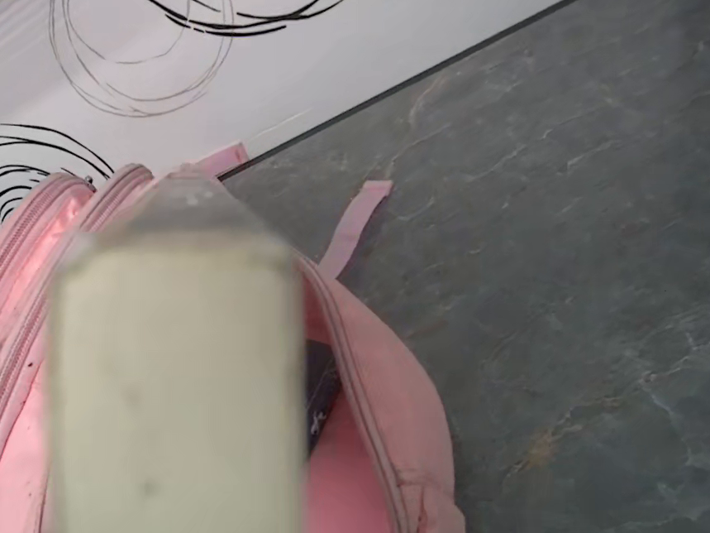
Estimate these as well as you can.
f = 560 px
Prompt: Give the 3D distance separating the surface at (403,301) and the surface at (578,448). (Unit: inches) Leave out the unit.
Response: 5.4

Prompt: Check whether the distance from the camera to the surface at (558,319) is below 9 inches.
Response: No.

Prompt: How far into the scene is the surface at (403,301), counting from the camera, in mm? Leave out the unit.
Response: 441

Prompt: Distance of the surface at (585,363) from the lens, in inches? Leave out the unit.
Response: 14.8

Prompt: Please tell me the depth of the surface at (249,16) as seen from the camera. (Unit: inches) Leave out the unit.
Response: 22.1

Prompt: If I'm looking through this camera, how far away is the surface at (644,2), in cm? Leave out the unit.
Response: 55.2

